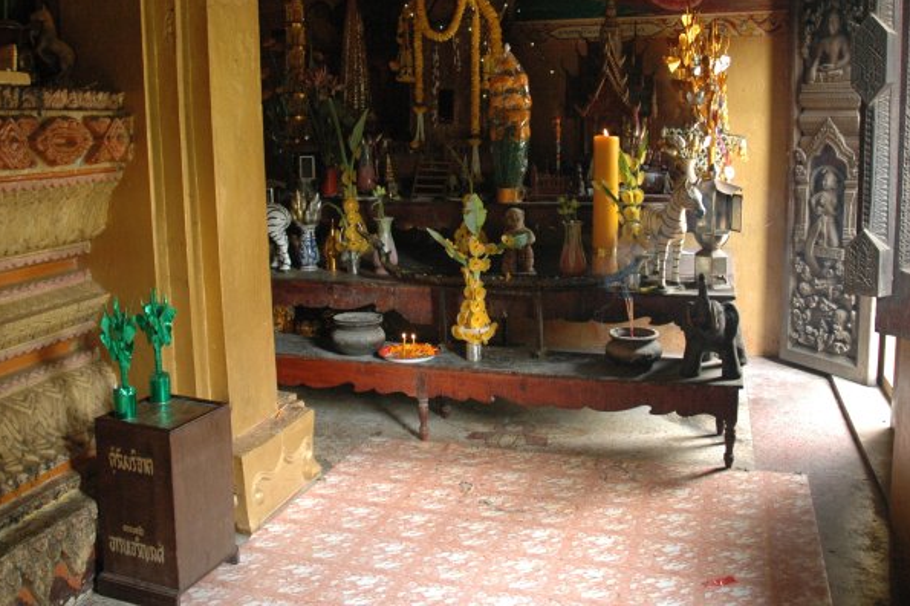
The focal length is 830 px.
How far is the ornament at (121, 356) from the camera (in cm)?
269.5
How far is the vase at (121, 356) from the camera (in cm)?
269.5
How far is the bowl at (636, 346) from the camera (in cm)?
391.7
